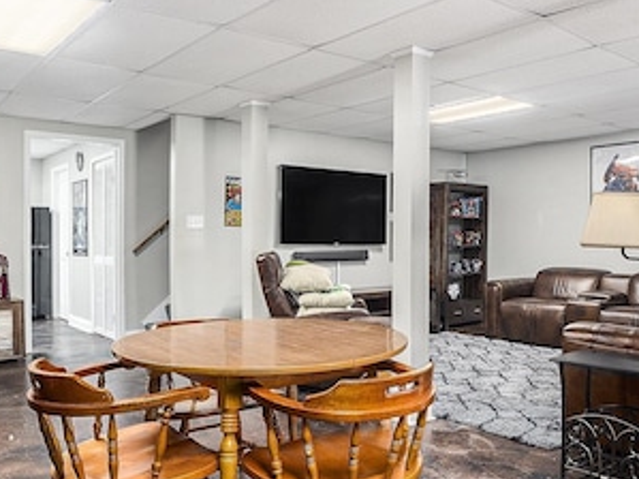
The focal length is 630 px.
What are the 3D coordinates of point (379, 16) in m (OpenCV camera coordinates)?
(0.35, -1.26, 3.56)

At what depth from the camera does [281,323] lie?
3303 mm

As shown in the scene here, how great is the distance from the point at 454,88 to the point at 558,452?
10.1 feet

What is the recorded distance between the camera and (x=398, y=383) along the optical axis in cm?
193

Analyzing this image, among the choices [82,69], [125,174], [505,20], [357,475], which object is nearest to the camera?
[357,475]

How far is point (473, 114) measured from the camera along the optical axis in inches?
249

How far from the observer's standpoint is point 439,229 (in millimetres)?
8032

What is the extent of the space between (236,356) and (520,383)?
11.3ft

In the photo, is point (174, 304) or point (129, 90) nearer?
point (129, 90)

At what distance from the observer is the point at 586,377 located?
321cm

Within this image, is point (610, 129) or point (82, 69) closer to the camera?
point (82, 69)

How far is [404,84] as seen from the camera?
4209mm

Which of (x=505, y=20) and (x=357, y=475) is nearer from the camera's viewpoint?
(x=357, y=475)

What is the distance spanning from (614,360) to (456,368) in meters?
2.78

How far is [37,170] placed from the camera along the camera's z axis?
10.6 meters

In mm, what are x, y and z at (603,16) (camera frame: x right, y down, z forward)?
(1623, -1269, 3445)

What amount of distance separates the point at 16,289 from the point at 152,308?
1.40 metres

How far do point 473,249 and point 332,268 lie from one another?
2.16 metres

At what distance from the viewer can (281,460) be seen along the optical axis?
6.92 feet

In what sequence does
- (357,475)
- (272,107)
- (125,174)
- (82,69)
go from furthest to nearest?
1. (125,174)
2. (272,107)
3. (82,69)
4. (357,475)

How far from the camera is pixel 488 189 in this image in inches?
342

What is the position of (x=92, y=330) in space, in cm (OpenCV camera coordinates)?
(-287, 118, 842)

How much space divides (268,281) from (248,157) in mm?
1324
